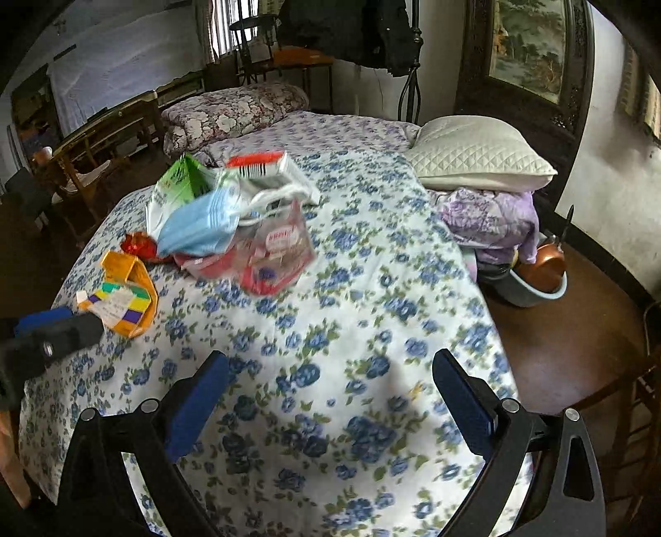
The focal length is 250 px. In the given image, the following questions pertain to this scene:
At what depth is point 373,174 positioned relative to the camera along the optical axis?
29.5 centimetres

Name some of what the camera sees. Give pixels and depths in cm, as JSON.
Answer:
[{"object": "white pillow", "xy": [475, 153], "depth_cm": 40.6}, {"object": "copper pot", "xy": [536, 272], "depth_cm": 61.8}, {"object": "blue mask pack", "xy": [202, 223], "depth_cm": 14.1}]

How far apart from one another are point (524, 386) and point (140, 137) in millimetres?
3878

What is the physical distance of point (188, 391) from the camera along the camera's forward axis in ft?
0.245

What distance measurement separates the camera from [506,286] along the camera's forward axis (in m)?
0.697

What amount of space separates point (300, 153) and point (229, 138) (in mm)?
609

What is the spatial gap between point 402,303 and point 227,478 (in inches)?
6.27

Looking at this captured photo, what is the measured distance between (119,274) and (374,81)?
1.573 metres

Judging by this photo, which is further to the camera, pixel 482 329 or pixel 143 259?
pixel 143 259

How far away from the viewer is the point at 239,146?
879 millimetres

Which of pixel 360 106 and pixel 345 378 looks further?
pixel 360 106

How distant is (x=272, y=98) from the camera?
1.121 m

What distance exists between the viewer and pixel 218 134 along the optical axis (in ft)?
3.215

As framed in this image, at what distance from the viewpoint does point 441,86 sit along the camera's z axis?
925 mm

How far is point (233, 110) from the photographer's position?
3.261 feet

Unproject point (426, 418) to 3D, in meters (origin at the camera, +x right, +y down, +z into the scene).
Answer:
(0.053, 0.076, 0.120)

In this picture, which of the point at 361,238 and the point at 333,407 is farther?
the point at 361,238

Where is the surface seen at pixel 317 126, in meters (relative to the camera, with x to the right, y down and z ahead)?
(-0.071, -0.766, 1.089)
